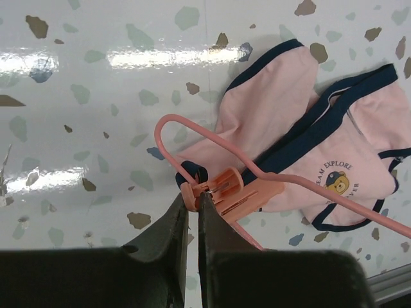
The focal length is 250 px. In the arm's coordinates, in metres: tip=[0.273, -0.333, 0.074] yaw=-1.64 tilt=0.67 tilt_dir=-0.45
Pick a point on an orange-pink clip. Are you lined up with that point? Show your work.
Orange-pink clip: pixel (234, 189)
Spot straight below the gripper: (195, 197)
Gap right in the picture ~ 0.026 m
Gap up in the picture ~ 0.001 m
Picture right, in the arm's axes = (cos(yaw), sin(yaw)) = (cos(-1.64), sin(-1.64)) = (-0.069, -0.998)
Picture up, in the arm's axes = (-sin(yaw), cos(yaw)) = (0.998, -0.069)
Move = gap right * picture right + gap up * picture up = 0.026 * (-0.069, -0.998) + 0.001 * (0.998, -0.069) = (-0.001, -0.026) m
New position = tip + move = (0.273, -0.333) + (-0.001, -0.026) = (0.272, -0.359) m
Distance to move = sqrt((-0.001)**2 + (-0.026)**2) = 0.026 m
Lined up (within 0.02 m)? 0.026 >= 0.02, so no
